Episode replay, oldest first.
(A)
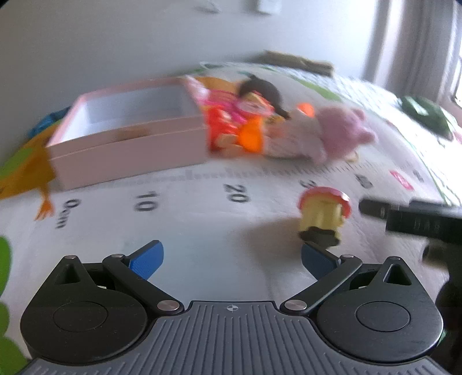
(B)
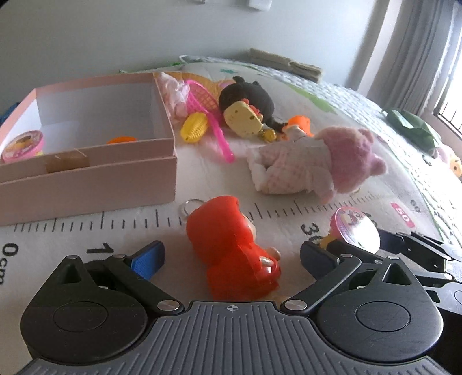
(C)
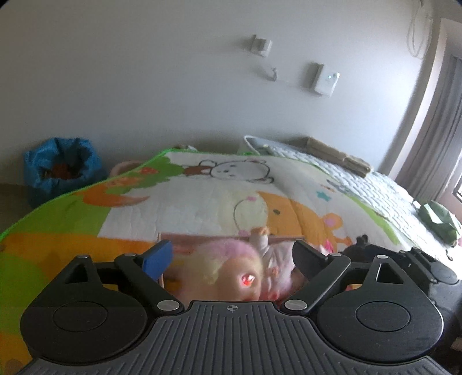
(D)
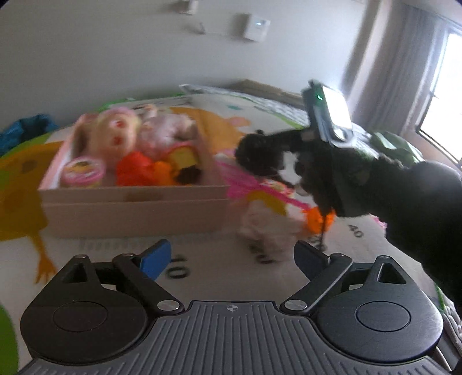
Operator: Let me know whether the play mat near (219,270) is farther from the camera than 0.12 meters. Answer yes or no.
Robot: yes
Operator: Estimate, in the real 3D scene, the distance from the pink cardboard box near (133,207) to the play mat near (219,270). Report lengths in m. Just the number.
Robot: 0.103
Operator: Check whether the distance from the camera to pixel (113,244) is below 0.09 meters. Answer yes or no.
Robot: no
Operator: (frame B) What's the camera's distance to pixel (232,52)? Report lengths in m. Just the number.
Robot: 0.978
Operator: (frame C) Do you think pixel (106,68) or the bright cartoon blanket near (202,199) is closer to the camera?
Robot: bright cartoon blanket near (202,199)
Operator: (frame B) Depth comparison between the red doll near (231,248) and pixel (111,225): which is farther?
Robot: pixel (111,225)
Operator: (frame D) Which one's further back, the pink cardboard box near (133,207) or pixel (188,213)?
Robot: pixel (188,213)
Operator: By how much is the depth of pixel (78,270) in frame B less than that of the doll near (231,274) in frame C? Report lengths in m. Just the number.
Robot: 0.113
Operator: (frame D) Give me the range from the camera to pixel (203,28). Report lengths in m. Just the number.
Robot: 0.857
